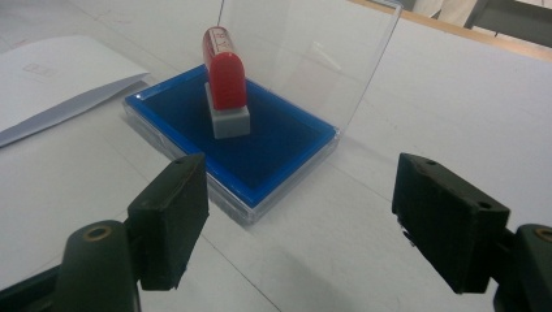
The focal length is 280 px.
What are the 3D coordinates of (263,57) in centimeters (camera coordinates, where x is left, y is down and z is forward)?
(1.0, -8.4, 24.2)

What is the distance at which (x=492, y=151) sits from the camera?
0.218 m

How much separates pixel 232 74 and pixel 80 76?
0.491ft

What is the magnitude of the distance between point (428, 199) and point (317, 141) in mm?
110

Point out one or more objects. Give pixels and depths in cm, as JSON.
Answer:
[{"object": "stamp", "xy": [224, 81], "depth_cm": 15.9}]

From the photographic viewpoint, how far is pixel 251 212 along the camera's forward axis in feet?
0.502

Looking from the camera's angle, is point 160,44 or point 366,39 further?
point 160,44

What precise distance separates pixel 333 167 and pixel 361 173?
0.019 m

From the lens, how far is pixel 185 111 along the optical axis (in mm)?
203

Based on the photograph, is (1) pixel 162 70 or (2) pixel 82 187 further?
(1) pixel 162 70

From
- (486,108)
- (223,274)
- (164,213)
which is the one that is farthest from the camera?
(486,108)

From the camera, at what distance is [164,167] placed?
186mm

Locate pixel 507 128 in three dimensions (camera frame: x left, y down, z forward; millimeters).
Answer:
(-198, -24, 240)

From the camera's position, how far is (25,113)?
19.3 cm

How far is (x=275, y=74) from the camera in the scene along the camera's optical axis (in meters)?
0.245

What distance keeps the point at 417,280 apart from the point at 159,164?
0.547ft

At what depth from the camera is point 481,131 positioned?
23.4 cm

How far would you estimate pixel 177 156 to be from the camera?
18.7 centimetres
